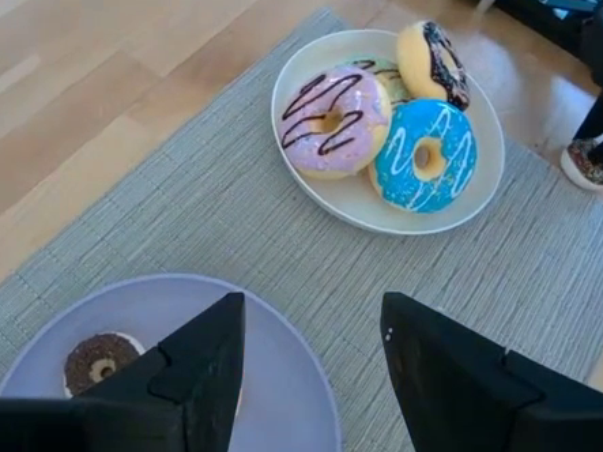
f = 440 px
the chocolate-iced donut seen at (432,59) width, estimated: 46 mm
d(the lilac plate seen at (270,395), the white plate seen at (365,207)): 152 mm
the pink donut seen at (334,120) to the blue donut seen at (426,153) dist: 72 mm
